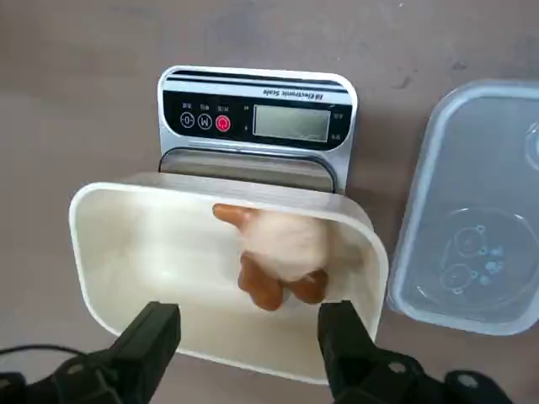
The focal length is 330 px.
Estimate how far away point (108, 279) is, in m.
0.239
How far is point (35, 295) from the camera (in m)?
0.380
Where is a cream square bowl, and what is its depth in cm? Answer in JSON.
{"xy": [109, 253], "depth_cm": 23.7}
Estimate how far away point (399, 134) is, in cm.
23.4
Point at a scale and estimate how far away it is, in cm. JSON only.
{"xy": [257, 123], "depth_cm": 23.6}
